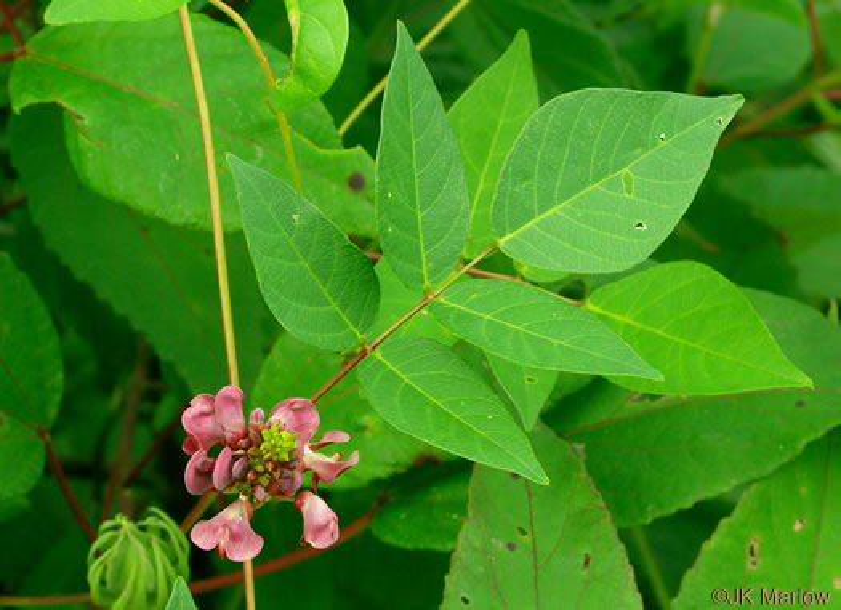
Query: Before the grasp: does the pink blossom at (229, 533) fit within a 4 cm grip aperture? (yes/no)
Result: Yes.
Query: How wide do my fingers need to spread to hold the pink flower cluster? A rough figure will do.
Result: The span of the pink flower cluster from edge to edge is 4 cm.
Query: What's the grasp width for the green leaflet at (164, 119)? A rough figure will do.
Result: The width across the green leaflet at (164, 119) works out to 5 cm.
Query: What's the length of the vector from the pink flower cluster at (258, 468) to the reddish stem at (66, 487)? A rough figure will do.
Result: The pink flower cluster at (258, 468) and the reddish stem at (66, 487) are 11 cm apart.
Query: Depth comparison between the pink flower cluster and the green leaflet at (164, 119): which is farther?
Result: Comparing how far the pink flower cluster and the green leaflet at (164, 119) are from the camera, the farther is the green leaflet.
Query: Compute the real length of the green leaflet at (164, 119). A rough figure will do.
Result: The physical length of the green leaflet at (164, 119) comes to roughly 10 cm.
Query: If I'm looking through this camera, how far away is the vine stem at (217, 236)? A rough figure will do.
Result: Along the camera's viewing axis, the vine stem at (217, 236) is 35 cm out.
